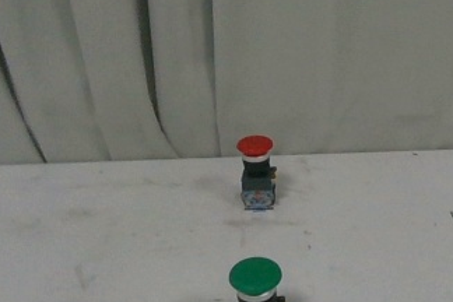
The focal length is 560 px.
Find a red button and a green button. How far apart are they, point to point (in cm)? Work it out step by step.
Red button: at (255, 147), depth ≈ 58.2 cm
Green button: at (255, 277), depth ≈ 40.1 cm
Offset in the image plane ≈ 10.8 cm
Depth offset = 58.2 − 40.1 = 18.1 cm
Distance = √(offset in the image plane² + depth offset²) = √(10.8² + 18.1²) = 21.1 cm
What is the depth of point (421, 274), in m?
0.515
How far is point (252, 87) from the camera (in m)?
0.653
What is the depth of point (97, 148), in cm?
70.9
